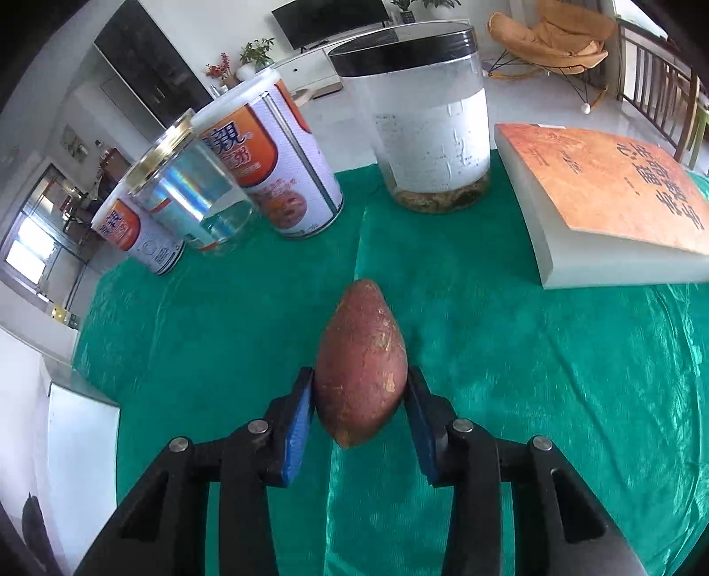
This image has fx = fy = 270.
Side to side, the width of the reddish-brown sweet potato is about 0.04 metres.
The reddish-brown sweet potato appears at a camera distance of 0.10 metres.
